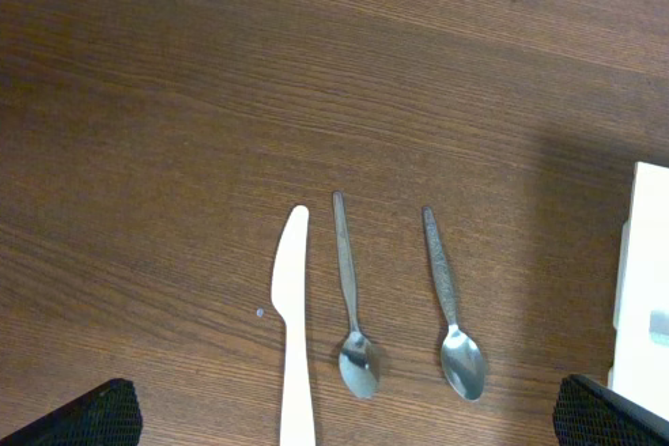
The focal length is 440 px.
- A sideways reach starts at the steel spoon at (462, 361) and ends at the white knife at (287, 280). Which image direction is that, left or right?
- left
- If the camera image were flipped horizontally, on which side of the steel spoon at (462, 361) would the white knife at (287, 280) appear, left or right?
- right
